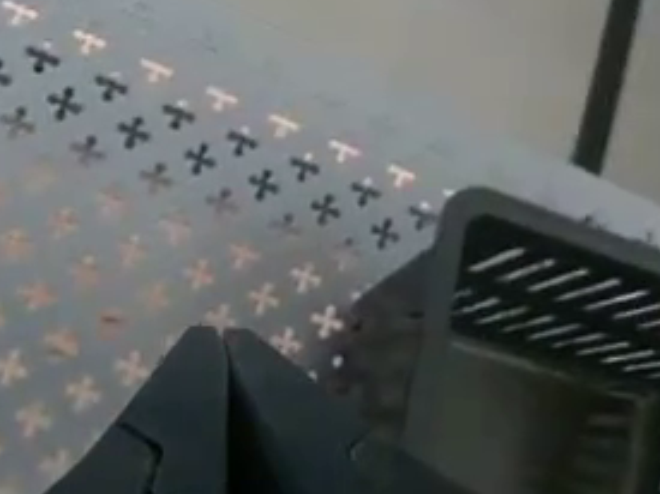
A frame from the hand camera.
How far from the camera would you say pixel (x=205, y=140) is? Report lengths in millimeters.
169 mm

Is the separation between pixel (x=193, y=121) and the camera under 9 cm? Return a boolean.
False

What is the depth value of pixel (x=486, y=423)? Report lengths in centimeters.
20.1 cm

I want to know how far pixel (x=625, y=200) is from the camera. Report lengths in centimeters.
22.1 cm

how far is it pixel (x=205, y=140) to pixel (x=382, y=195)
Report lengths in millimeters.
45 mm

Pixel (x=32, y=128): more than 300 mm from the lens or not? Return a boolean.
False

